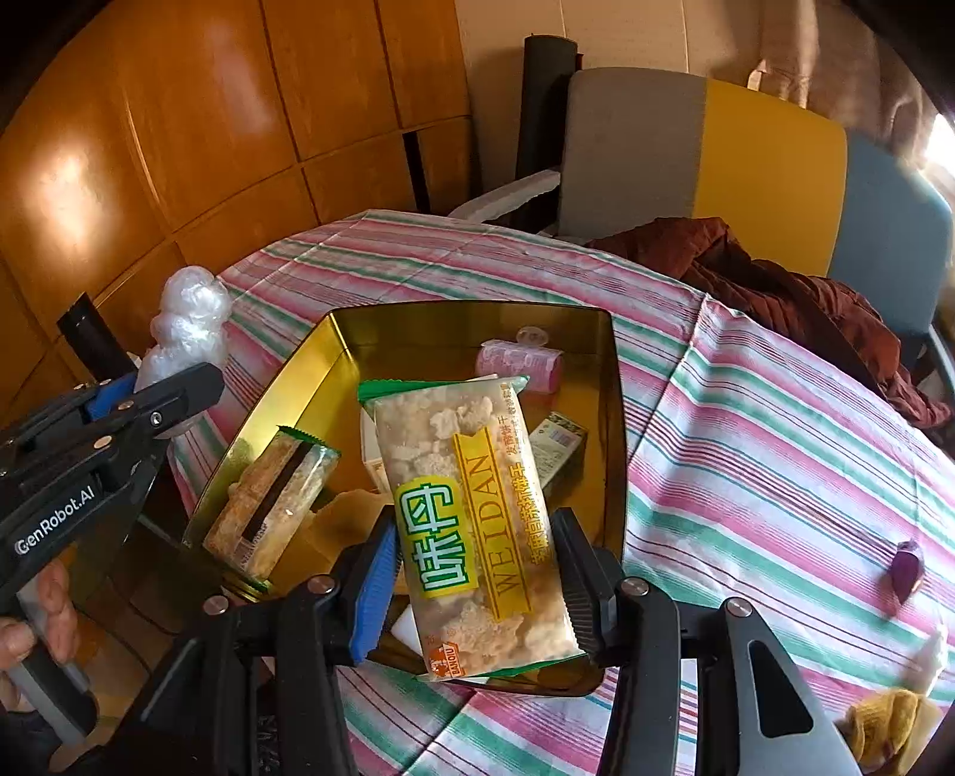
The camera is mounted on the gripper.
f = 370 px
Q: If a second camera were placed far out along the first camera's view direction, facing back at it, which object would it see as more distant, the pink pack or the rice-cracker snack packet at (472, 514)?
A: The rice-cracker snack packet.
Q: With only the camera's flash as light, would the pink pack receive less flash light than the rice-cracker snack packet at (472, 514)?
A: Yes.
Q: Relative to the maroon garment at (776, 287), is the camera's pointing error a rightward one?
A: No.
